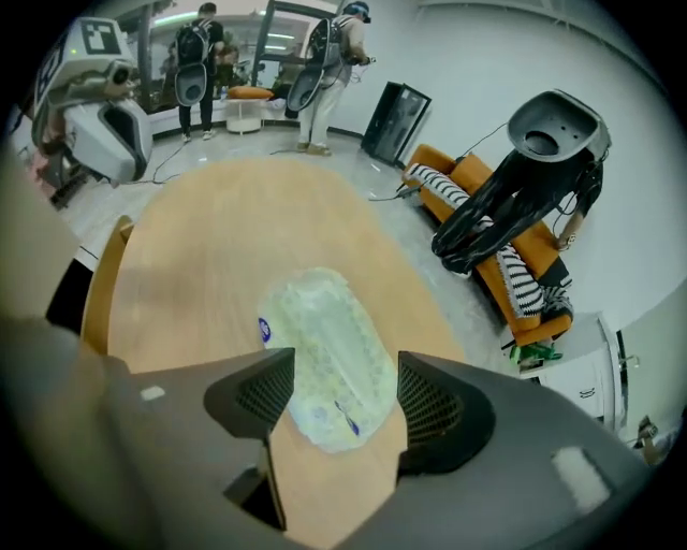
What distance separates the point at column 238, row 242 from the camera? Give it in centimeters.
21.3 centimeters
